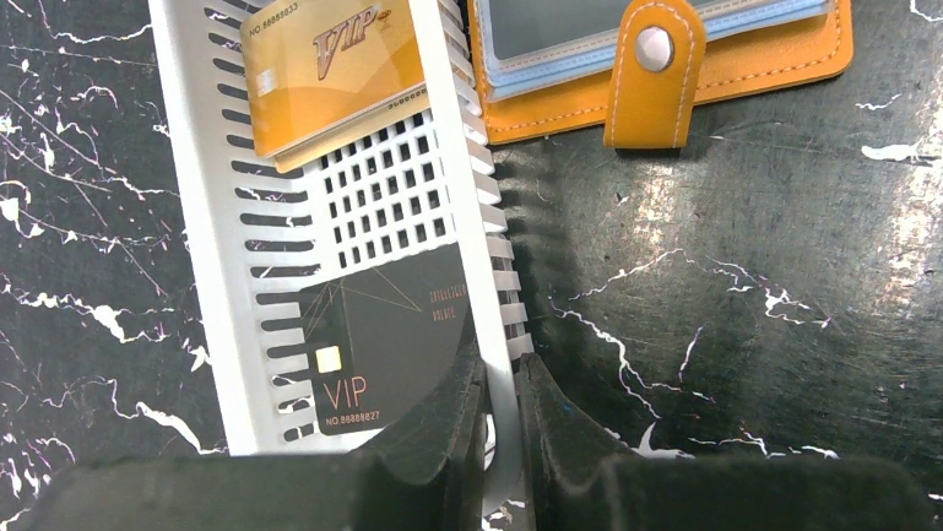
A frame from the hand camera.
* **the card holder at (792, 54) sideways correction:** 73 millimeters to the right
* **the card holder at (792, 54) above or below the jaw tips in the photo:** above
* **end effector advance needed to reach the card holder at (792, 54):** 49 millimeters
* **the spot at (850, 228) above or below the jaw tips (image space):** above
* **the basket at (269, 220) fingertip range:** 117 millimeters
